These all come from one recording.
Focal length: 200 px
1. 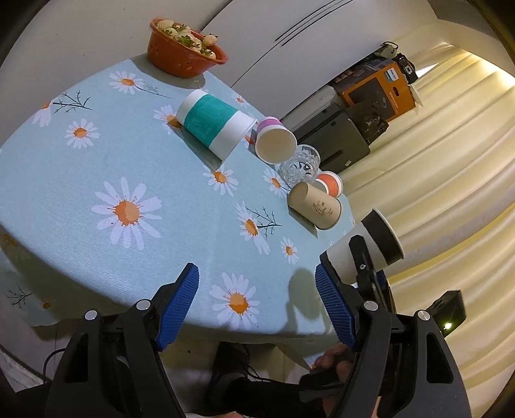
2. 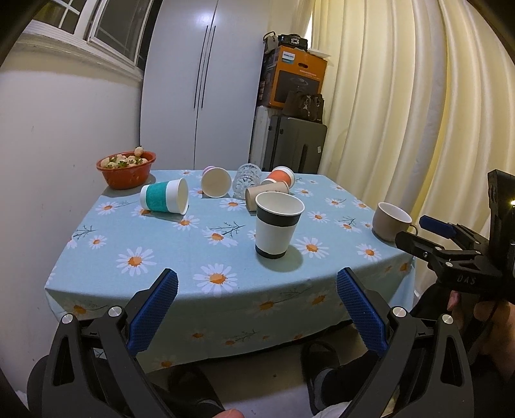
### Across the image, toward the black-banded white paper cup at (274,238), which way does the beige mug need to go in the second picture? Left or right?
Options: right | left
left

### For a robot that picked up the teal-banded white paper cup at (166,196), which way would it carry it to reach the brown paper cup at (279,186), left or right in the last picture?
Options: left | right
right

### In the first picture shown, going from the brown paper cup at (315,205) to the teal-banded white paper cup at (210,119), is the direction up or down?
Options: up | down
up

